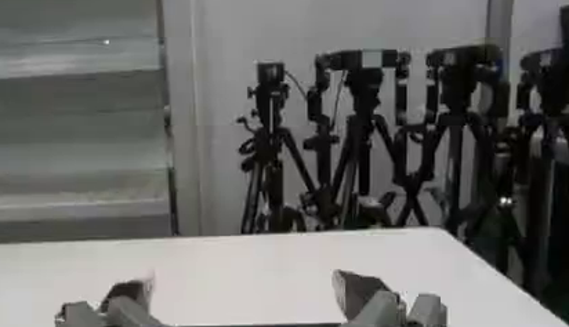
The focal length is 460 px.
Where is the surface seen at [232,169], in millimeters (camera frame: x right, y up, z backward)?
(-195, -21, -1681)

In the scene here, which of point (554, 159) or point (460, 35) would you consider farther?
point (460, 35)

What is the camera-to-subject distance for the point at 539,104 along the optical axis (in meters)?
1.493

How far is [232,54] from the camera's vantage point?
5.379 ft

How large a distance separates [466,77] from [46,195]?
1190mm

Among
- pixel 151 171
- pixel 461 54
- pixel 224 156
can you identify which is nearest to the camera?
pixel 461 54

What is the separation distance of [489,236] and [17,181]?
1.556 m

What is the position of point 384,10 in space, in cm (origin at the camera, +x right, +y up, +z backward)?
(34.6, 53.8, -168.9)

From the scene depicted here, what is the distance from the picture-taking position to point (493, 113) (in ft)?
3.932

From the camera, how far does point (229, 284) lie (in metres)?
0.520

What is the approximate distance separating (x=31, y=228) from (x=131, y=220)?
1.155 feet

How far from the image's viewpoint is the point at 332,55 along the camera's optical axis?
1.263 m

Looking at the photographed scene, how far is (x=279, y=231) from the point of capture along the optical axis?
1.180 meters

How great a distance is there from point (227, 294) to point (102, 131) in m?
1.124

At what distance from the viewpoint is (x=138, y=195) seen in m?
1.166

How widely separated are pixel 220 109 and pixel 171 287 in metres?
1.187

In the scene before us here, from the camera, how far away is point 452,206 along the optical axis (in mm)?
1271

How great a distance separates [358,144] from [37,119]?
1021 millimetres

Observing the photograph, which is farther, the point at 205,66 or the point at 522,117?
the point at 205,66

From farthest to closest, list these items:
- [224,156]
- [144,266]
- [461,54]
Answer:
1. [224,156]
2. [461,54]
3. [144,266]

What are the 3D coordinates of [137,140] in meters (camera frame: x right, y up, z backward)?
(-0.485, 0.077, -1.467)

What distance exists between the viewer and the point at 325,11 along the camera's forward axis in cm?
166.5
